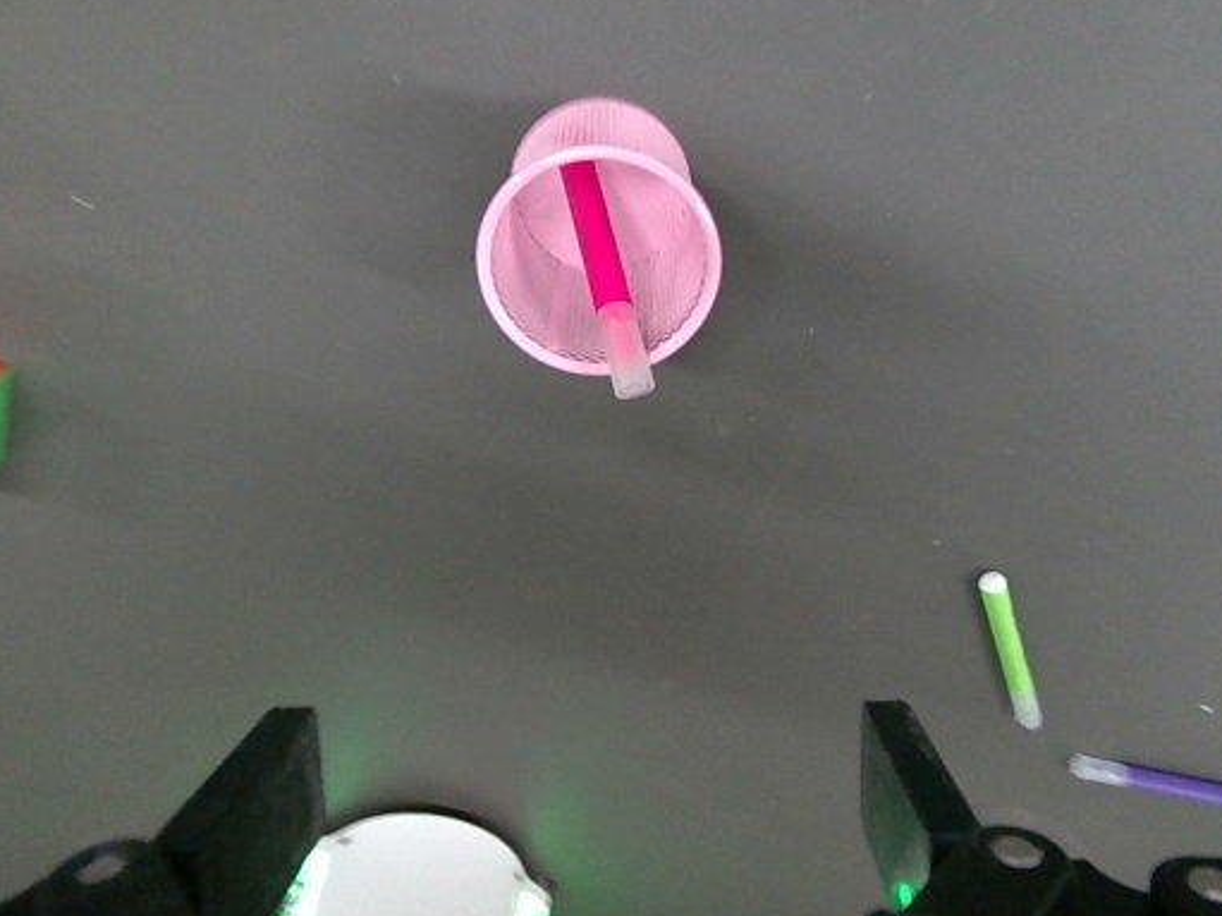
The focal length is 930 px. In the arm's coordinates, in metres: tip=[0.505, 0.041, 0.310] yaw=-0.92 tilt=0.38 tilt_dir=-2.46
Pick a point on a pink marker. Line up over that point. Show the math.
Pink marker: at (632, 379)
Going straight down, the gripper lands at: (615, 352)
Error right in the picture ≈ 0.006 m
Error up in the picture ≈ -0.008 m
Picture right, in the arm's axes = (cos(yaw), sin(yaw)) = (cos(-0.92), sin(-0.92)) = (0.606, -0.796)
Picture up, in the arm's axes = (-sin(yaw), cos(yaw)) = (0.796, 0.606)
Move = error right · picture right + error up · picture up = 0.006 · (0.606, -0.796) + (-0.008) · (0.796, 0.606) = (-0.003, -0.010) m
Goal = tip + move = (0.505, 0.041) + (-0.003, -0.010) = (0.502, 0.031) m
Distance to move = √((-0.003)² + (-0.010)²) = 0.010 m
Lined up to begin with (within 0.02 m)? 0.010 < 0.02, so yes
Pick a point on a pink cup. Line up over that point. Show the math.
Pink cup: at (532, 271)
Going straight down, the gripper lands at: (615, 352)
Error right in the picture ≈ -0.037 m
Error up in the picture ≈ 0.006 m
Picture right, in the arm's axes = (cos(yaw), sin(yaw)) = (cos(-0.92), sin(-0.92)) = (0.606, -0.796)
Picture up, in the arm's axes = (-sin(yaw), cos(yaw)) = (0.796, 0.606)
Move = error right · picture right + error up · picture up = -0.037 · (0.606, -0.796) + 0.006 · (0.796, 0.606) = (-0.018, 0.033) m
Goal = tip + move = (0.505, 0.041) + (-0.018, 0.033) = (0.487, 0.074) m
Distance to move = √((-0.018)² + 0.033²) = 0.038 m
Lined up to begin with (within 0.02 m)? 0.038 ≥ 0.02, so no
